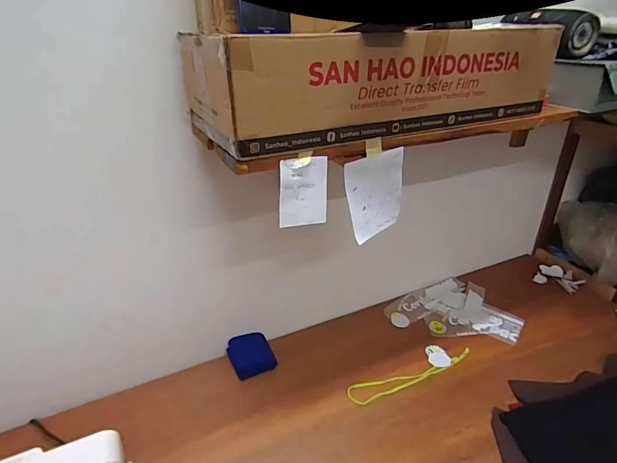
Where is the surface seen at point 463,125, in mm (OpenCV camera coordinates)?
(277, -188, 710)

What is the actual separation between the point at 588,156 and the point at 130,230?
1496 mm

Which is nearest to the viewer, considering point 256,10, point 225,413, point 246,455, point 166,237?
point 256,10

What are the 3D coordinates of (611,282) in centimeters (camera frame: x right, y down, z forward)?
(101.6, 17.1, 133.7)

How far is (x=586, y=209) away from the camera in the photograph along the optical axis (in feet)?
4.669

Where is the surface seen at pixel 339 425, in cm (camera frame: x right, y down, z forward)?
(7.2, 45.4, 93.3)

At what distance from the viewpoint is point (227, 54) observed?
491 millimetres

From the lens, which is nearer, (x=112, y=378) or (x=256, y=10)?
(x=256, y=10)

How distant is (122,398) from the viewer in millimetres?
1013

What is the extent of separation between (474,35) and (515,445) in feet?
2.787

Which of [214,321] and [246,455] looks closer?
[246,455]

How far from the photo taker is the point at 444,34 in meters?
0.614

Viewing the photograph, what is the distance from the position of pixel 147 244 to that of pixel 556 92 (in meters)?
1.021

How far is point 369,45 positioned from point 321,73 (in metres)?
0.084

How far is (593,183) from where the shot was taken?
145.7cm

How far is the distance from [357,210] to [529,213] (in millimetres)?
1097

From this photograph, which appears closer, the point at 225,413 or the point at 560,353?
the point at 225,413

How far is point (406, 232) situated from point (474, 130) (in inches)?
25.25

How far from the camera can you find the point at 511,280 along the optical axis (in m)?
1.437

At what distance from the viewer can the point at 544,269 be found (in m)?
1.482

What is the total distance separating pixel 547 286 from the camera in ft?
4.614

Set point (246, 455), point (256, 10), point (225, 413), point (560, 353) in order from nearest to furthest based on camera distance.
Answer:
point (256, 10)
point (246, 455)
point (225, 413)
point (560, 353)

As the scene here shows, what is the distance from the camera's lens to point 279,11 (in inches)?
22.34
